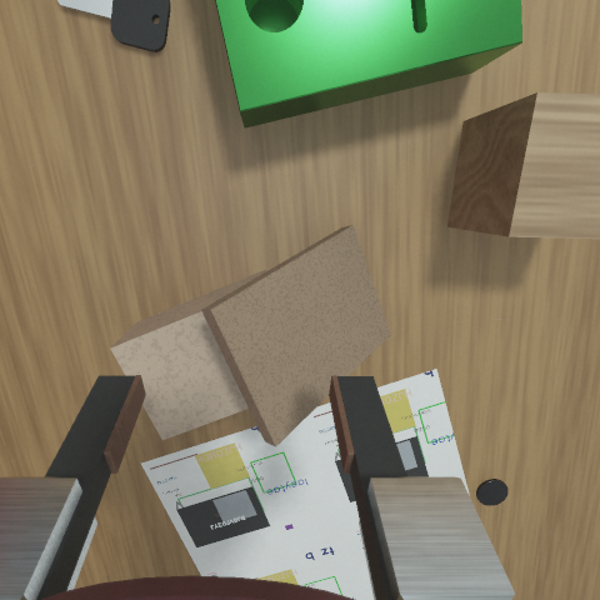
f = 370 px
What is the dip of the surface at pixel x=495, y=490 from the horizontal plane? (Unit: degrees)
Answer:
around 0 deg
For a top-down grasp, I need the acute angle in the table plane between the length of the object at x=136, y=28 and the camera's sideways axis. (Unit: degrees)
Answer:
around 14 deg
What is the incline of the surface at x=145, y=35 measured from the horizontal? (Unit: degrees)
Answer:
around 0 deg
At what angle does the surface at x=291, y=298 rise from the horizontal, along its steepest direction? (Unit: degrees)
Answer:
around 40 deg
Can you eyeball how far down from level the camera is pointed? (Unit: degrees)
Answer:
around 74 deg
